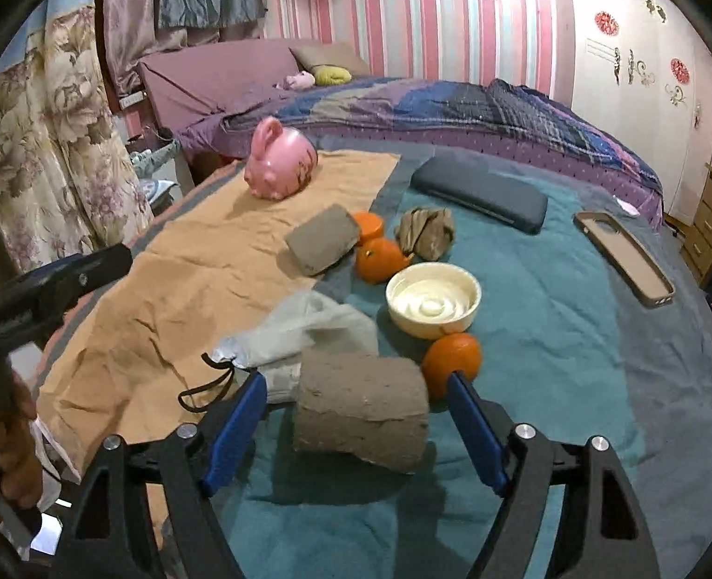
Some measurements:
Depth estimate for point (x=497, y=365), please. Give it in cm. From the lens, point (x=497, y=365) is about 15.2 cm away.
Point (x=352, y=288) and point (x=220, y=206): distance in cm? distance from point (x=352, y=288) to point (x=220, y=206) is roughly 22.4 cm
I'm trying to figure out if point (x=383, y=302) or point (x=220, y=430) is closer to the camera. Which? Between point (x=383, y=302) and point (x=220, y=430), the one closer to the camera is point (x=220, y=430).
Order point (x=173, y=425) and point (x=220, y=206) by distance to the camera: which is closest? Of point (x=173, y=425) and point (x=220, y=206), the camera is closer to point (x=173, y=425).
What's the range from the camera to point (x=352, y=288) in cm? The distance between the lens and point (x=352, y=288) is 20.7 cm.
